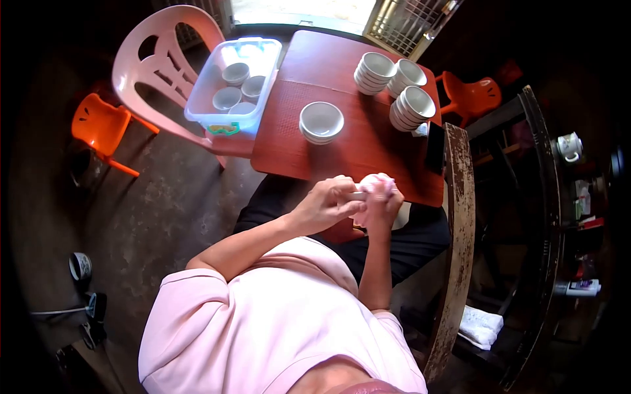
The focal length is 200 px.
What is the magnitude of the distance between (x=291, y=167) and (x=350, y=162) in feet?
0.52

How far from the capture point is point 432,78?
609mm

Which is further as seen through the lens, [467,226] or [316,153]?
[467,226]

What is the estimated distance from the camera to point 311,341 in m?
0.19

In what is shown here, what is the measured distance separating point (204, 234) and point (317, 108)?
0.91 m

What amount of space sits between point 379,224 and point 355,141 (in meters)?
0.31

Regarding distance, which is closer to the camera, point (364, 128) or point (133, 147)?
point (364, 128)

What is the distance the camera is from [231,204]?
3.432ft

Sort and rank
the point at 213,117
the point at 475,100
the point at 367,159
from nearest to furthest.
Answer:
the point at 213,117
the point at 367,159
the point at 475,100

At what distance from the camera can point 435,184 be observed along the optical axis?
0.56 m

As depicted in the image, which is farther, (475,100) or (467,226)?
(475,100)

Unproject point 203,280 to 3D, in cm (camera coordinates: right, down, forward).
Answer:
(-15.9, 12.1, 23.6)

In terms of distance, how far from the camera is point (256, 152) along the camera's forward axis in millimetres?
501

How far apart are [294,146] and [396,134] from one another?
0.31 meters

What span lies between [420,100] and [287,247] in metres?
0.50

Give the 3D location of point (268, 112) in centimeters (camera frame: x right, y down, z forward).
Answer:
(-13.0, -23.0, 51.7)

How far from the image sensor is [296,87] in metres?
0.54

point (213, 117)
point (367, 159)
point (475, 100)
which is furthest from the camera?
point (475, 100)

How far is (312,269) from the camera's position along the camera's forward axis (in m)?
0.38

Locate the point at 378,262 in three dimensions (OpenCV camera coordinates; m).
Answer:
(0.117, 0.124, 0.349)

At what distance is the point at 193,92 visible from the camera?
0.45 metres

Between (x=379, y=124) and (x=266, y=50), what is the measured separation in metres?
0.45

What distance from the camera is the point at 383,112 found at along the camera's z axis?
1.867 feet
